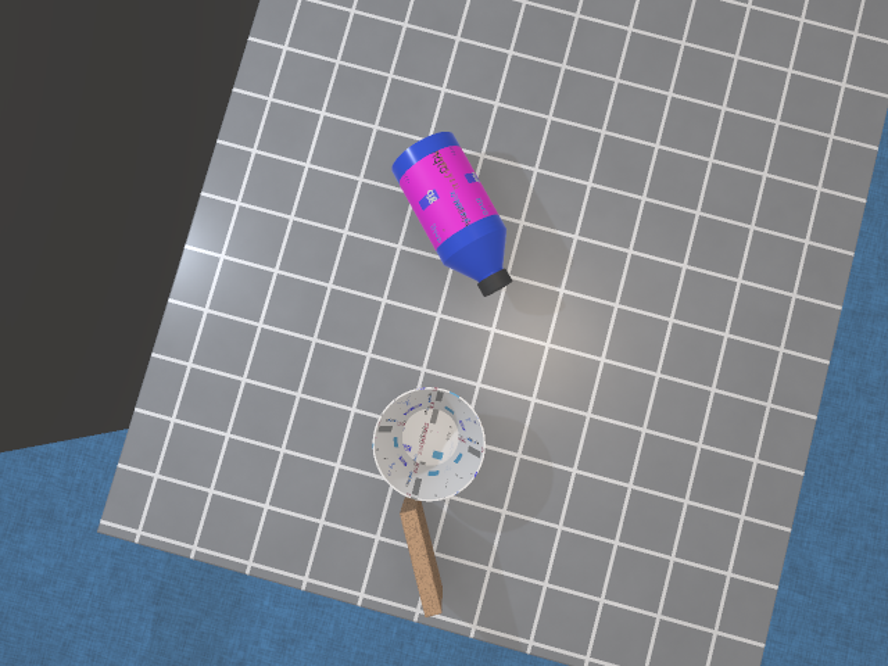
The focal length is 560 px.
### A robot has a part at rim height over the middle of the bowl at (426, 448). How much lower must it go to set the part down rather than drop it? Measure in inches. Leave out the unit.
2.0

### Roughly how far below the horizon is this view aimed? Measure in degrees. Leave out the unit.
86

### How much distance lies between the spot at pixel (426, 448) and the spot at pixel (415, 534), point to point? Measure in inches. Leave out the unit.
3.4

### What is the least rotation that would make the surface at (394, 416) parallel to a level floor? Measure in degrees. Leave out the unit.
68

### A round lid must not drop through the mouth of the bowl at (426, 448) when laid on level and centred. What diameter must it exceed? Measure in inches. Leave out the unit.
3.7

